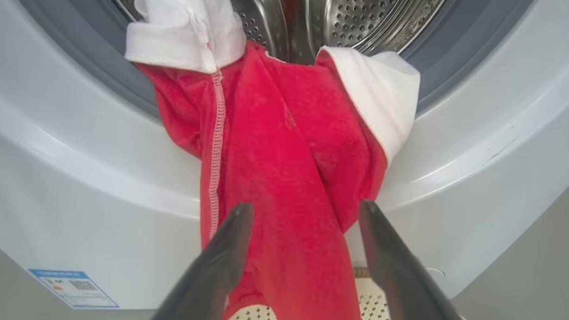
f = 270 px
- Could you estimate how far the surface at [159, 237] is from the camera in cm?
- about 26.1 cm
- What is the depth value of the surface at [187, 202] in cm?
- about 24.4 cm
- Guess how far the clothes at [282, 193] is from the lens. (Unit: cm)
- about 17.0 cm
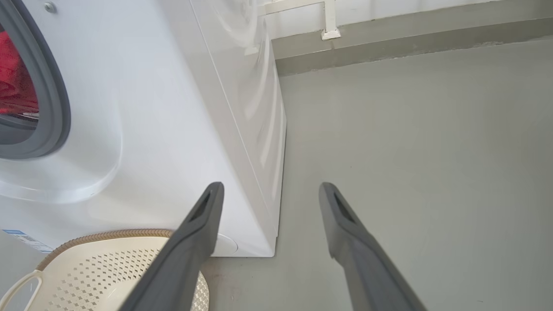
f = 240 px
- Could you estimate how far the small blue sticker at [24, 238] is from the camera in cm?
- about 48.2 cm
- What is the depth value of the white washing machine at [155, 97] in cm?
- about 19.9 cm
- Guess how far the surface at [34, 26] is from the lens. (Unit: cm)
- about 17.6 cm
